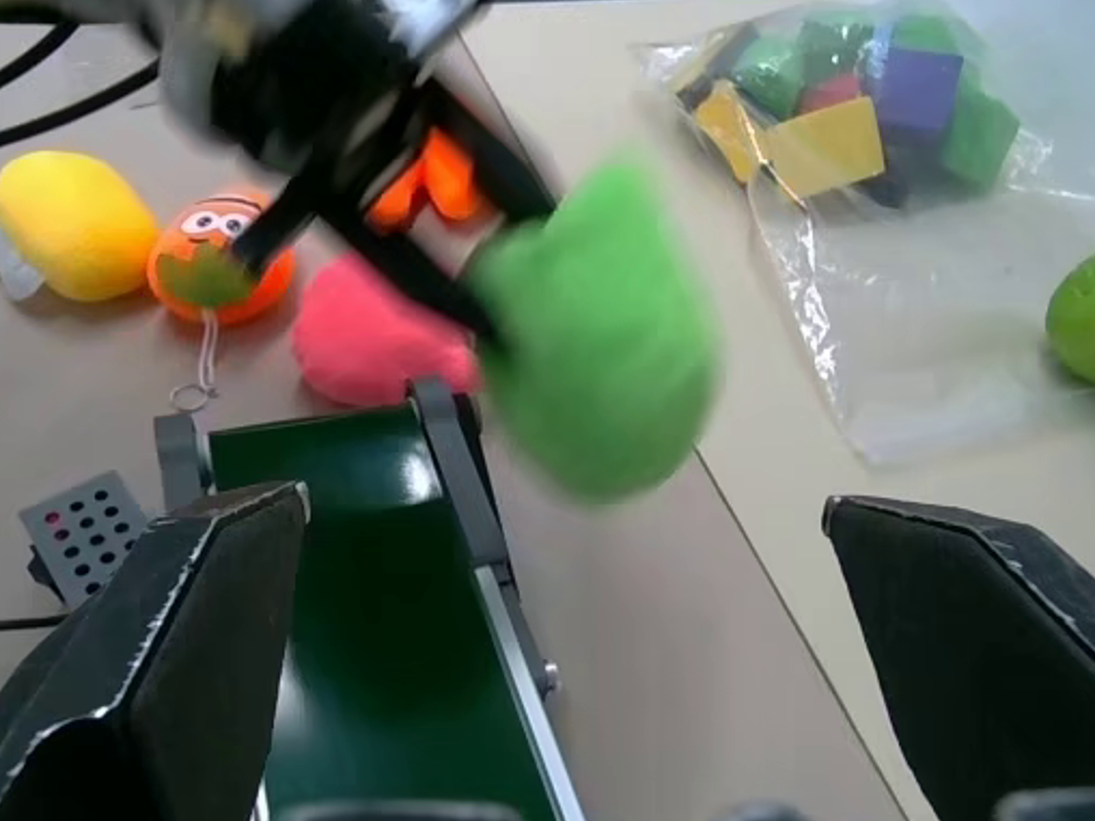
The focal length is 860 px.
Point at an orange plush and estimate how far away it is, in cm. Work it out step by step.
Location: (190, 274)
Edge pixels: (192, 204), (243, 321)
Span in pixels = √((243 − 192)² + (321 − 204)²) = 128 px
Real span ≈ 6.4 cm
Depth = focal length × real span / span in pixels = 860 × 6.4 / 128 = 43.0 cm
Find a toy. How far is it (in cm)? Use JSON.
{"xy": [76, 227], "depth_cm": 41.8}
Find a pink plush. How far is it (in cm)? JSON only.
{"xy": [363, 341], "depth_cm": 39.4}
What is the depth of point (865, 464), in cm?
43.6
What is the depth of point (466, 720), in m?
0.28
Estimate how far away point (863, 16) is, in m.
0.55
